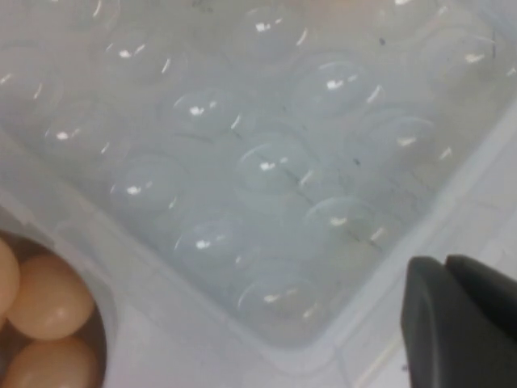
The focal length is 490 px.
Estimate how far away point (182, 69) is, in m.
0.281
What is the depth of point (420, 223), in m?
0.280
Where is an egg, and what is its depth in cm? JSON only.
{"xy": [52, 305], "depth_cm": 24.6}
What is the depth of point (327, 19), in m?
0.275
